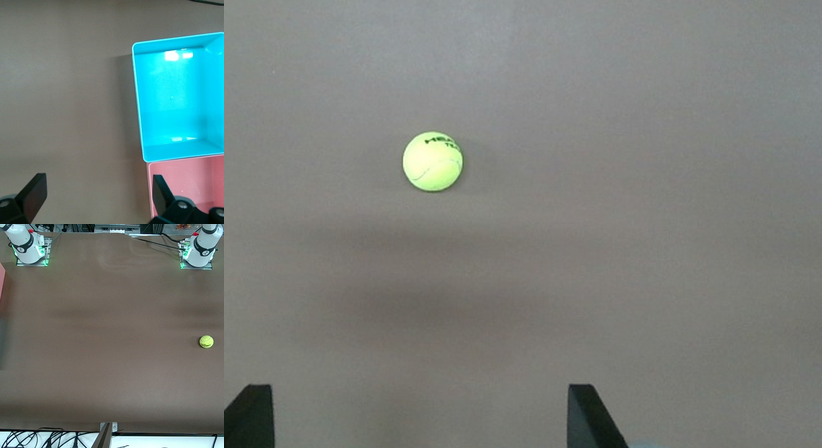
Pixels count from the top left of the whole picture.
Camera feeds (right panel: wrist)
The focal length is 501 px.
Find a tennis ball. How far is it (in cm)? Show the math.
Pixel: (433, 161)
Opposite edges: (402, 161), (462, 161)
Span in the image = 462 − 402 = 60 px
Real span ≈ 6.6 cm
Depth = focal length × real span ÷ span in the image = 501 × 6.6 ÷ 60 = 55.1 cm
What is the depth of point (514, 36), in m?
0.563
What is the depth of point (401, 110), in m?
0.579
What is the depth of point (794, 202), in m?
0.598
